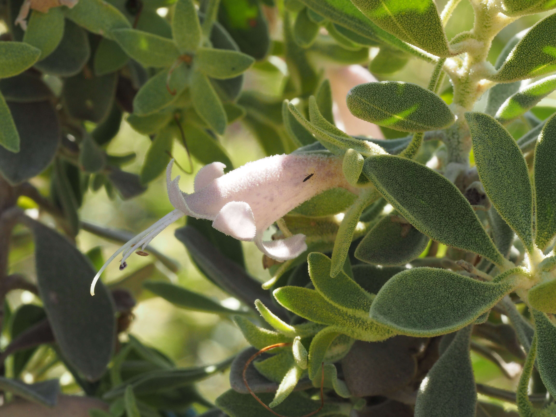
### how far is it the sunlit leaf seen at (433, 301) to the point at (217, 170)
Tell me briefly.
That's roughly 4.3 centimetres.

### camera to the sunlit leaf seen at (433, 301) distance pls
Tell me briefly.
About 12.7 centimetres.

### Is the point at (221, 69) farther from the camera than the point at (245, 226), or is it the other way around? Tell me briefly.
The point at (221, 69) is the more distant one.

### What's the camera's distance to the point at (288, 182)? Tell me briefly.
14.4 centimetres from the camera.

### Between the point at (288, 182) and the point at (221, 69), how far is it? Tell me briefly.
Roughly 4.4 centimetres.

